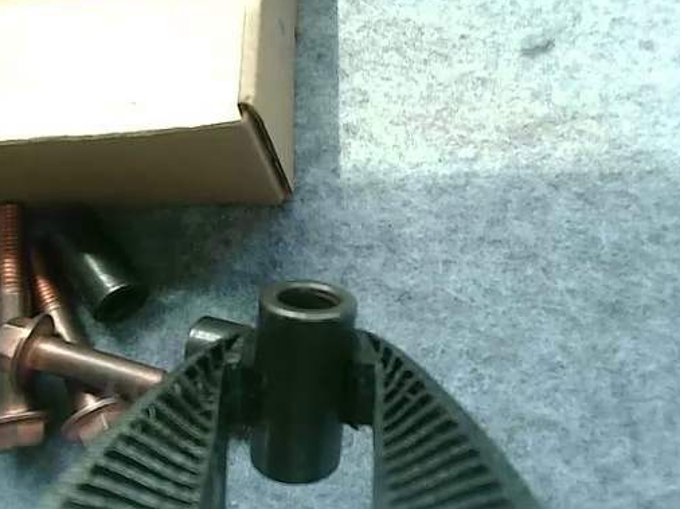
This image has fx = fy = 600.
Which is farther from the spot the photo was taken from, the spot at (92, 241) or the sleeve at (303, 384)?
spot at (92, 241)
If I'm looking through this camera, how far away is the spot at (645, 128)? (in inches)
7.6
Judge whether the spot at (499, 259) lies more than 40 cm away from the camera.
no
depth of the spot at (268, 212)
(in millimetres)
197
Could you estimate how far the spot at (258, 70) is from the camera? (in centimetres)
15.5
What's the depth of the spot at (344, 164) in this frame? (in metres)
0.201
